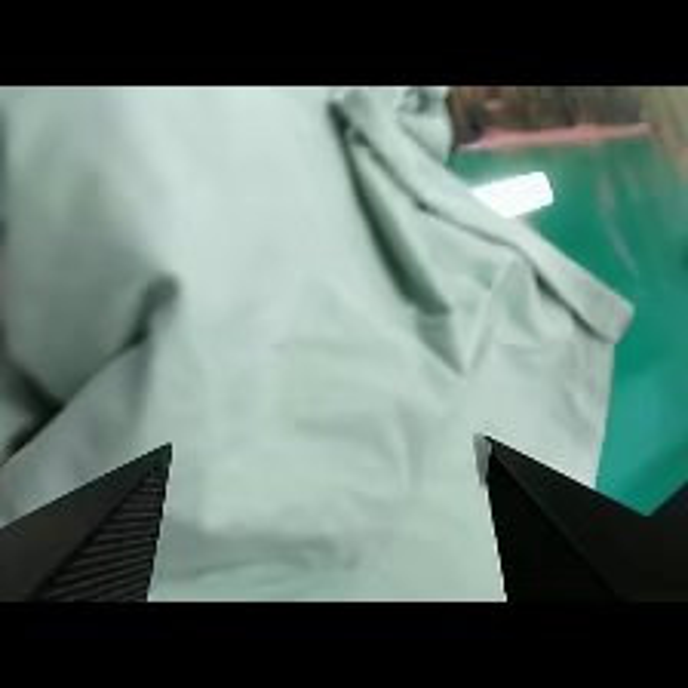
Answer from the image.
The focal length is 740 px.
Could you estimate how far pixel 529,333 is from the camera? Roughly is fine. Answer: ~58 cm
What's the depth of pixel 492,173 in this frame? Roughly is fine. Answer: ~61 cm
Can you estimate how far pixel 492,173 is from pixel 582,345? Roughly is fine. Answer: ~16 cm
the depth at pixel 588,170? Roughly is fine. Answer: ~69 cm
What is the distance between the camera and pixel 658,416? Roughly is fine. Answer: ~67 cm
If I'm looking through this camera, how far away is pixel 575,400? Roughly is fine. Answer: ~60 cm
Length of the straight line joining pixel 588,170 and pixel 575,400? Roughly is fine. Answer: ~23 cm
What is the Euclidean distance between pixel 514,139 and pixel 529,333? Roughly is fine. Answer: ~18 cm
